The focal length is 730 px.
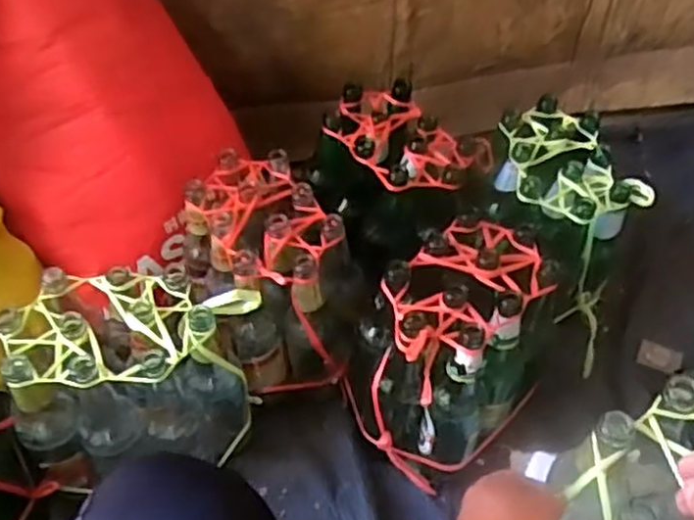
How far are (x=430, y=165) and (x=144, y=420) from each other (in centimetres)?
47.5

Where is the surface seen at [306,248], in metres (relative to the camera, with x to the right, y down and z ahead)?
(-0.048, -0.014, 0.850)

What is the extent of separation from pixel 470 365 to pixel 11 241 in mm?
585

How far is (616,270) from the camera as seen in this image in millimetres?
1147

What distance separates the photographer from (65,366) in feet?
2.402

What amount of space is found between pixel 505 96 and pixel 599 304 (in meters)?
0.389

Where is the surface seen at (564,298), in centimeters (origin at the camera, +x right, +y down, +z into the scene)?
(29.8, 5.3, 100.7)

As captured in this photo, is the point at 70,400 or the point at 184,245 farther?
the point at 184,245

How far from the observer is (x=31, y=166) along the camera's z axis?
866 millimetres

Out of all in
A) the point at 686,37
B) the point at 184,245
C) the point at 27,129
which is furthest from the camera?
the point at 686,37

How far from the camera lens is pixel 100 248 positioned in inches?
36.03

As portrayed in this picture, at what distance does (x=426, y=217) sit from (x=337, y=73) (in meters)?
0.315

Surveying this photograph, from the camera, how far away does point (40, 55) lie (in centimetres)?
82.8

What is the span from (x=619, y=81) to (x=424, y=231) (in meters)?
0.543

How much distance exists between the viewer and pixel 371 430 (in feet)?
2.953

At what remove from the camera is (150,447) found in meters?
0.801

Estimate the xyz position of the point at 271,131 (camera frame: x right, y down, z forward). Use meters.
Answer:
(-0.127, -0.215, 1.216)

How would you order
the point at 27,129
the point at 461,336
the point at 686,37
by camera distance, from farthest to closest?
the point at 686,37 → the point at 27,129 → the point at 461,336

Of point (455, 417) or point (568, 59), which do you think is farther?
point (568, 59)

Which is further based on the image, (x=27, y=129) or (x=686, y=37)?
(x=686, y=37)

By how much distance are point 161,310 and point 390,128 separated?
406mm

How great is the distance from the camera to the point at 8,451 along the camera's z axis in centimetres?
83.6

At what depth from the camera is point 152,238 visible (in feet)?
3.126
